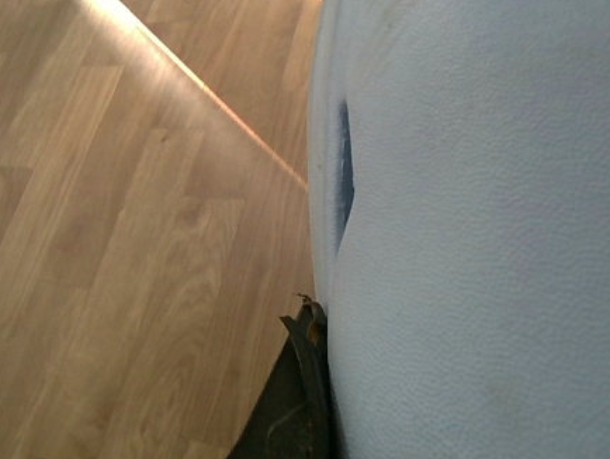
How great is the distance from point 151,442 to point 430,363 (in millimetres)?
661

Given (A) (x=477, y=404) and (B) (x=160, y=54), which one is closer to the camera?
(A) (x=477, y=404)

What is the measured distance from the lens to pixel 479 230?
2.52 inches

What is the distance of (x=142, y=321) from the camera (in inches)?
28.48

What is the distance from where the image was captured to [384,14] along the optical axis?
82mm

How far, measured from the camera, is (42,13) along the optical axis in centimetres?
110.1

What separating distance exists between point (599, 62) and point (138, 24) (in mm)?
1040

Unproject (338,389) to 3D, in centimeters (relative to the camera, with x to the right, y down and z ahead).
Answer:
(0.4, 2.1, 7.5)

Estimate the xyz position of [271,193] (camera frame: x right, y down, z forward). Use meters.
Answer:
(-0.044, -0.048, 0.737)

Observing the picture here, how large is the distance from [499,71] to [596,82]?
10 mm

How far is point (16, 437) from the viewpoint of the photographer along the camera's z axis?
0.72 meters

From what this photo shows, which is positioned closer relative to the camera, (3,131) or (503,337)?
(503,337)

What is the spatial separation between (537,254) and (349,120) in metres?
0.04

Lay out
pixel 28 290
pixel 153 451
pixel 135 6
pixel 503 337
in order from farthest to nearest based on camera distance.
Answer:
pixel 135 6 > pixel 28 290 > pixel 153 451 > pixel 503 337

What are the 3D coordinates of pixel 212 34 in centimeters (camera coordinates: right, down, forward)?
(-15.2, -32.2, 90.6)

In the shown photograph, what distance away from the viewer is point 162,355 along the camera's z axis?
693mm

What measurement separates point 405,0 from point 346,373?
52mm

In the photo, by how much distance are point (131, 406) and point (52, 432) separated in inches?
4.71

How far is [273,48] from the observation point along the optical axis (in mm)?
848

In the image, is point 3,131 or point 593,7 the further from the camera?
point 3,131

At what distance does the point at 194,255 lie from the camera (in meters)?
0.74

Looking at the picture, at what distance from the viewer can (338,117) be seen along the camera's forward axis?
8.8cm

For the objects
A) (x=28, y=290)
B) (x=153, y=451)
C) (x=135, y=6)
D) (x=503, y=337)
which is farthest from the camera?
(x=135, y=6)
